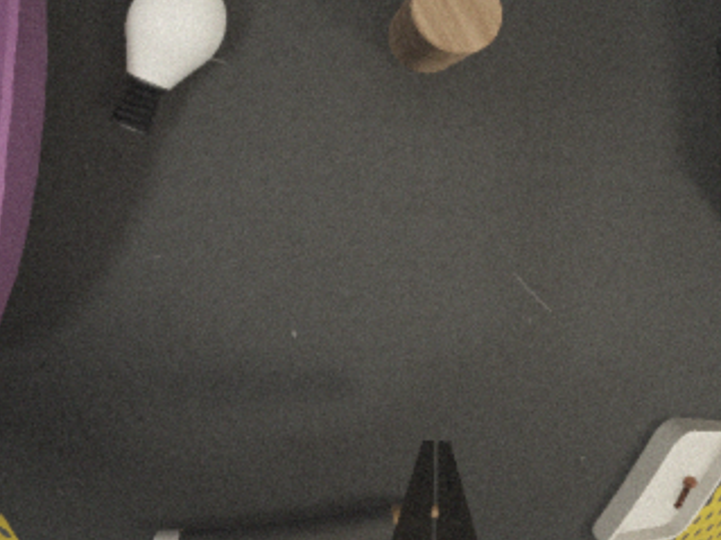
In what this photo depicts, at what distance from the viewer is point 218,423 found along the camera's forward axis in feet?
0.502

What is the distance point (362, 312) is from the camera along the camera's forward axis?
147 millimetres

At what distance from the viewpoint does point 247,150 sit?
5.04 inches

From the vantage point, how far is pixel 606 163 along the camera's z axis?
0.141 m

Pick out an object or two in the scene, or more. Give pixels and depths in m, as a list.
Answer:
- bulb (166,44): 0.093 m
- cylinder (444,19): 0.092 m
- tray (670,484): 0.202 m

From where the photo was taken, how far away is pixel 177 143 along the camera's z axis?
0.125 m

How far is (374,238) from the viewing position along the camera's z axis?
0.460 feet

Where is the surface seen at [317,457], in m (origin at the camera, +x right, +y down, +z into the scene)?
(-0.019, 0.074, 0.162)

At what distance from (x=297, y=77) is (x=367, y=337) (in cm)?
8.9

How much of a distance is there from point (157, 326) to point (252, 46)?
0.097m

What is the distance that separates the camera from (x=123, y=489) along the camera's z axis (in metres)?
0.158

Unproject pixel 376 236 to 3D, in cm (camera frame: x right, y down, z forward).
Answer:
(0.5, -1.1, 14.0)

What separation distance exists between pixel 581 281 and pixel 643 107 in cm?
7.6

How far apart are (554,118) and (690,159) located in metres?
0.075

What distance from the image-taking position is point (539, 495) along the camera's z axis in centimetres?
18.6
